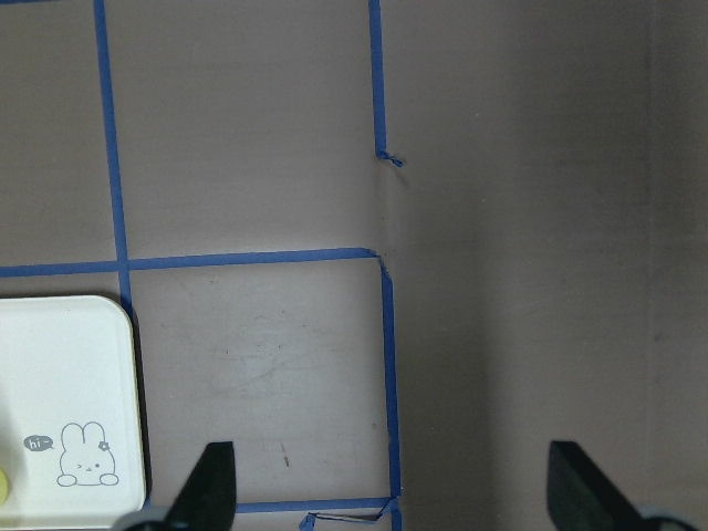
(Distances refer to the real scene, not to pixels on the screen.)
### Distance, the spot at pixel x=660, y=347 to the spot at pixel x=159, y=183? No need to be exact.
48 cm

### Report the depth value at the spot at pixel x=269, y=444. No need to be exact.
48 cm

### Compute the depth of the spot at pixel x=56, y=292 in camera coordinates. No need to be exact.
47 cm

